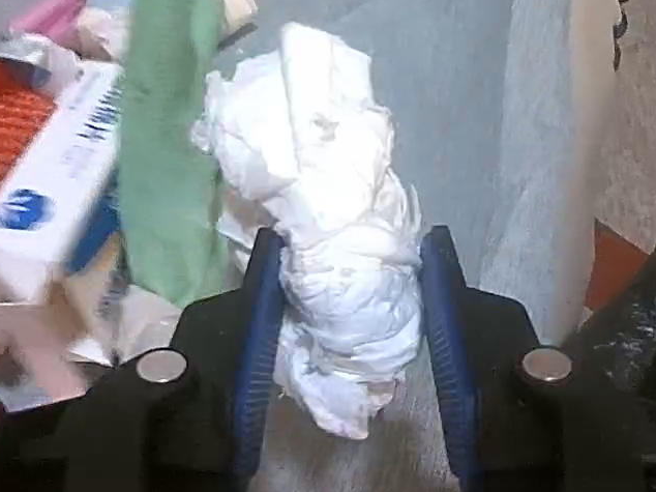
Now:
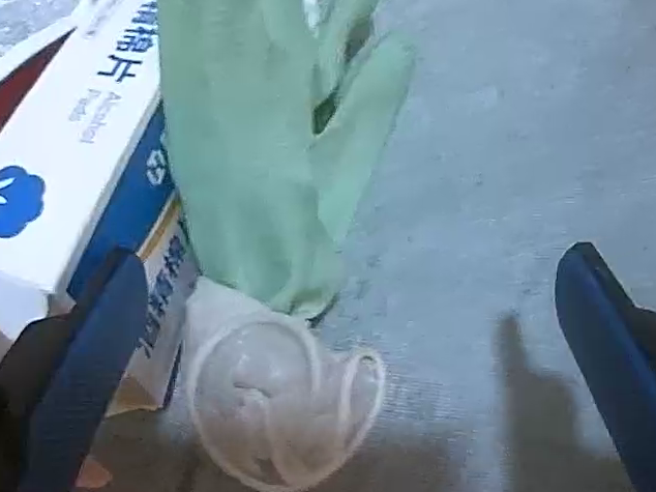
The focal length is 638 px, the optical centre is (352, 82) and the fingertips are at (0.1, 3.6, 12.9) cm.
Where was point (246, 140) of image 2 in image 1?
[169, 196]
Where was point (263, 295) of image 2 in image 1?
[173, 298]
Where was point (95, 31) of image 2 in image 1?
[75, 107]
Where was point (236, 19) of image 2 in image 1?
[168, 115]
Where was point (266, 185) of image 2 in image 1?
[179, 227]
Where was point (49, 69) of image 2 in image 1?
[44, 130]
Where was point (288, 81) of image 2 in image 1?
[199, 157]
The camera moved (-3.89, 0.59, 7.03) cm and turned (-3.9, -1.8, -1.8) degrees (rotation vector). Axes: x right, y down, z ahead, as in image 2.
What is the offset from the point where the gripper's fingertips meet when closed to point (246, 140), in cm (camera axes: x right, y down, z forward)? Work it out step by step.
In image 1: (169, 196)
Lens distortion: too large to triangulate
Depth ≈ 13.8 cm
Right of the camera = (x − centre x) × depth / focal length = (246 − 352) × 13.8 / 638 = -2.3 cm
Down from the camera = (y − centre y) × depth / focal length = (140 − 82) × 13.8 / 638 = 1.3 cm
Offset = (right, down, depth) − fingertips = (-2.3, 1.3, 13.8) − (0.1, 3.6, 12.9) = (-2.4, -2.3, 0.9) cm
Between the fingers? no
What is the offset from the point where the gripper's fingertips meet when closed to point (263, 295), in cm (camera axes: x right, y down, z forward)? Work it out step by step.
In image 1: (173, 298)
Lens distortion: too large to triangulate
Depth ≈ 13.6 cm
Right of the camera ≈ -2.0 cm
Down from the camera ≈ 4.8 cm
Offset = (right, down, depth) − fingertips = (-2.0, 4.8, 13.6) − (0.1, 3.6, 12.9) = (-2.1, 1.2, 0.7) cm
Between the fingers? maybe
